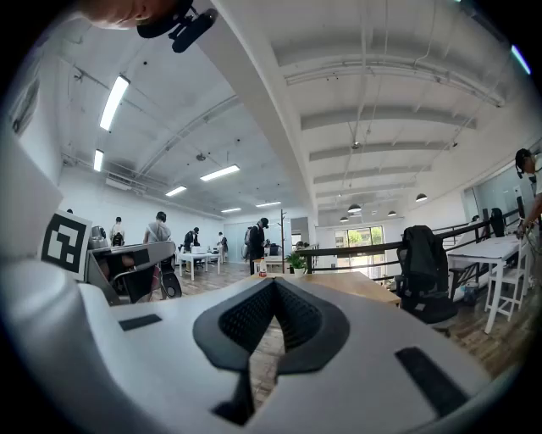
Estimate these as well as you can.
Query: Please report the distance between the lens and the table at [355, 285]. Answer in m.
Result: About 0.868 m.
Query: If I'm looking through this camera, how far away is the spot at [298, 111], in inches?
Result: 90.9 in or so.
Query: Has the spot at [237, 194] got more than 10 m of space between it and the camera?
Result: no
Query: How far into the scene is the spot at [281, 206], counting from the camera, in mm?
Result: Roughly 7175 mm.
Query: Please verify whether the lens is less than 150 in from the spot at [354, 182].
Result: no
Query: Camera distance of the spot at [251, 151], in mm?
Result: Approximately 3606 mm.
